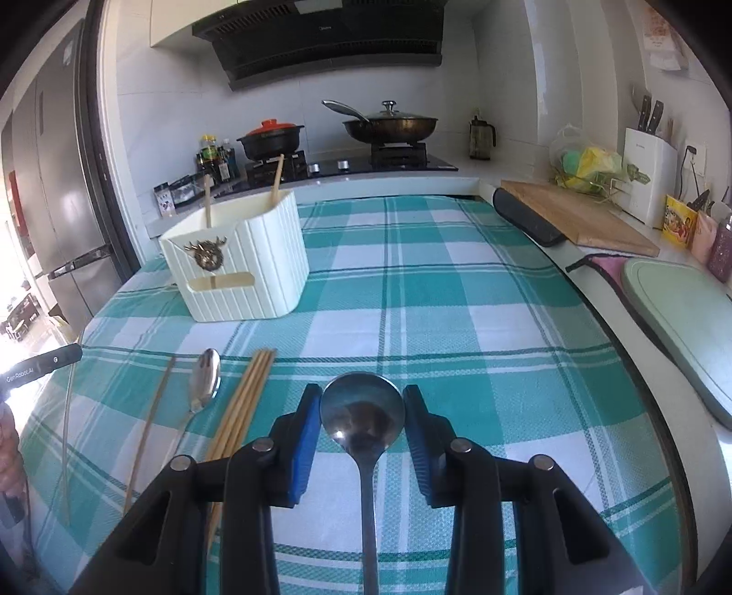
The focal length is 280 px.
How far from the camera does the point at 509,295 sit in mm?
315

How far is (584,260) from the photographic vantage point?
26.0 cm

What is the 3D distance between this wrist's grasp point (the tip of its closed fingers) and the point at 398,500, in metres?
0.09

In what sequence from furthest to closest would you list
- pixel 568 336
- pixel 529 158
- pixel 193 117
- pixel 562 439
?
pixel 193 117 > pixel 529 158 > pixel 568 336 > pixel 562 439

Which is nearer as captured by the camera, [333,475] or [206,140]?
[333,475]

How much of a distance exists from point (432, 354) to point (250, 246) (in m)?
0.21

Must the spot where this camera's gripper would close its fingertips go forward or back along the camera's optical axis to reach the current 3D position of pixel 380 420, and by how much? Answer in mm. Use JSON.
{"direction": "back", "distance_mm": 19}

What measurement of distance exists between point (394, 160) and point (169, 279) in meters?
0.72

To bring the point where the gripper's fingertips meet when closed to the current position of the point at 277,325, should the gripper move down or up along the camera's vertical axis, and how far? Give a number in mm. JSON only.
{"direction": "up", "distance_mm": 27}

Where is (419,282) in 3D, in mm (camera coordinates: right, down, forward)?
(75, -43, 353)

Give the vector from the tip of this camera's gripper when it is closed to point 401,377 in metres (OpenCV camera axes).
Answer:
(0.035, 0.017, 0.112)

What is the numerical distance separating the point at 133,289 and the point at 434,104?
4.114 ft

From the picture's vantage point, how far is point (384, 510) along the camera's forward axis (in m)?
0.15

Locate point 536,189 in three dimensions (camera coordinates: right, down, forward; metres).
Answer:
(0.370, -0.267, 0.461)

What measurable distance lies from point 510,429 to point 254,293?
288mm

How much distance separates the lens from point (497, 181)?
1.963 feet

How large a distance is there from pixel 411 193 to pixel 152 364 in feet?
2.15

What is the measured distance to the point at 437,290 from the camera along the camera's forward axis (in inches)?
13.26

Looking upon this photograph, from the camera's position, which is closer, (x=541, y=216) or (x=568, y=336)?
(x=568, y=336)

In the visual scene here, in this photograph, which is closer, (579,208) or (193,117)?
(579,208)

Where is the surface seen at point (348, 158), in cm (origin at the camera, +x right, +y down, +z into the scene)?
(-4.9, -65.7, 103.6)

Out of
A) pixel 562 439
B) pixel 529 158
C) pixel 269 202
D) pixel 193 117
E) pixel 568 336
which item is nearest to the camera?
pixel 562 439

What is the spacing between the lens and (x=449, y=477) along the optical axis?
65 mm

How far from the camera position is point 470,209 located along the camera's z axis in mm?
572

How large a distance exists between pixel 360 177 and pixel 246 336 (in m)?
0.55

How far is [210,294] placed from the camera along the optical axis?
304 millimetres

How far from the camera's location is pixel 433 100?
0.91m
